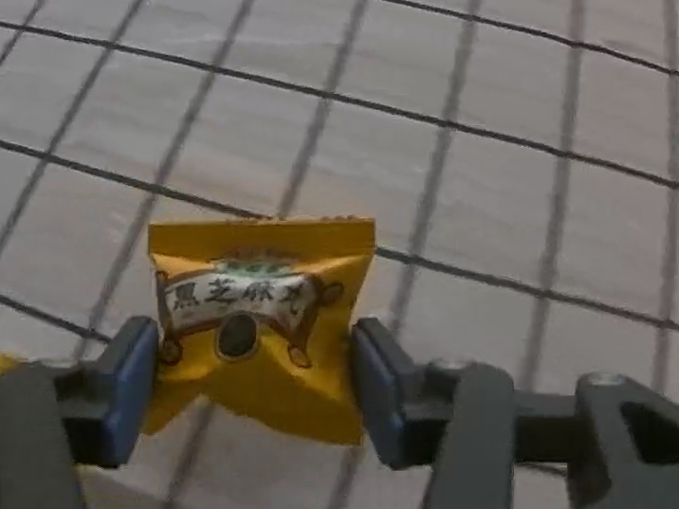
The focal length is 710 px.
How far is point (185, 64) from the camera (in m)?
0.237
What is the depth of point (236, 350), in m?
0.128
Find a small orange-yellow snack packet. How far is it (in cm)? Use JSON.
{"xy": [258, 299], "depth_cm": 13.3}
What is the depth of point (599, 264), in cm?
18.8
